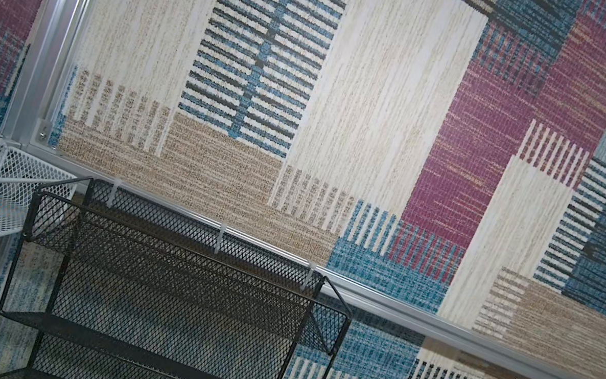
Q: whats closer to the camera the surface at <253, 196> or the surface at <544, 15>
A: the surface at <253, 196>
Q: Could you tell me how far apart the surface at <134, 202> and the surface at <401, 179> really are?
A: roughly 37.6 cm
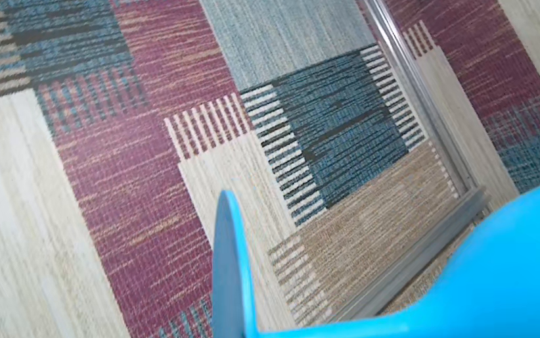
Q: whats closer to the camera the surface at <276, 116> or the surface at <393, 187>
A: the surface at <276, 116>
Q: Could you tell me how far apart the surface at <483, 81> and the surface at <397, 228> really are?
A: roughly 31.8 cm
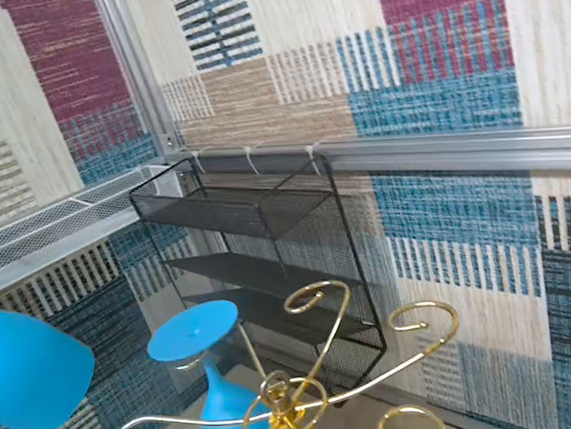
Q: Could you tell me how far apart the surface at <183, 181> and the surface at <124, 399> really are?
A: roughly 38.2 cm
